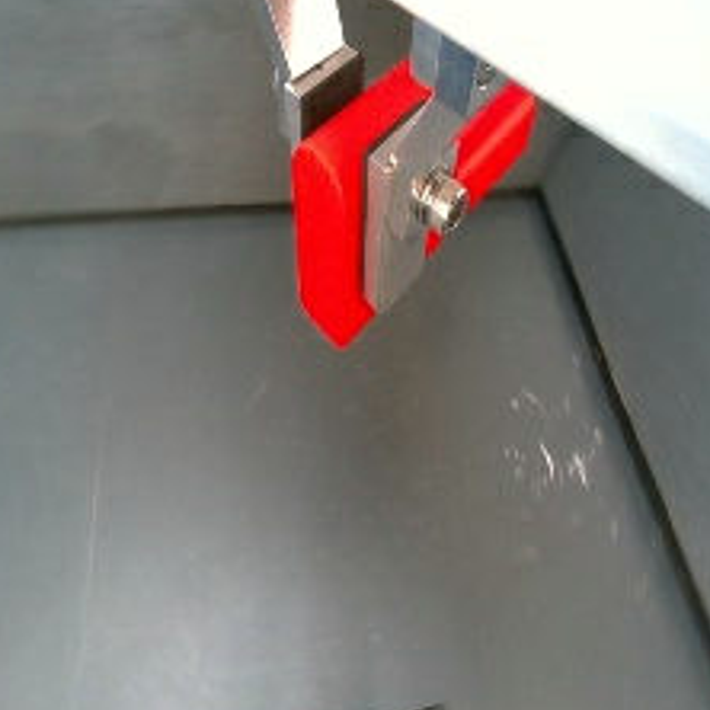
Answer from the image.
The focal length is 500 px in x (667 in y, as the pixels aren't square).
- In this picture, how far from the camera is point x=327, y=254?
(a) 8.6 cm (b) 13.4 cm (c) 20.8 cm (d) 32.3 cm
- b
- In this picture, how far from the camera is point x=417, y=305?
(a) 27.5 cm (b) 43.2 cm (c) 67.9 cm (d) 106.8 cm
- a
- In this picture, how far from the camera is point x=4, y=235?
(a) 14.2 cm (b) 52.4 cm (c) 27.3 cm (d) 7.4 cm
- c
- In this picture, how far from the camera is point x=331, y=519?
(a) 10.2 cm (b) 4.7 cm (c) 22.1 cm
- c
